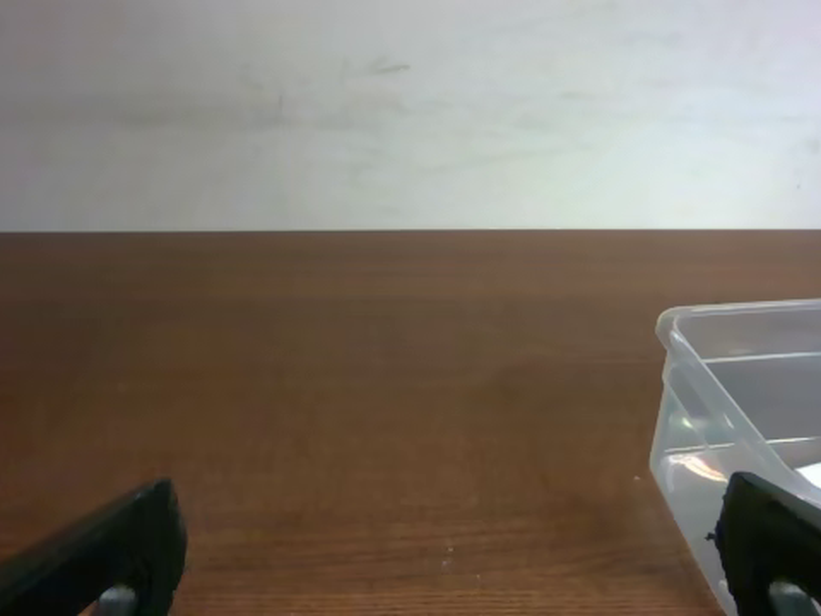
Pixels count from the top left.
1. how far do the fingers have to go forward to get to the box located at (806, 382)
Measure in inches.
8.8 inches
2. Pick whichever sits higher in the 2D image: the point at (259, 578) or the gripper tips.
The gripper tips
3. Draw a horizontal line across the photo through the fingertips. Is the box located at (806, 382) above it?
Yes
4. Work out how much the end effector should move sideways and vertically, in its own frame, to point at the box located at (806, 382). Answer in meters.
Right 0.221 meters / down 0.123 meters
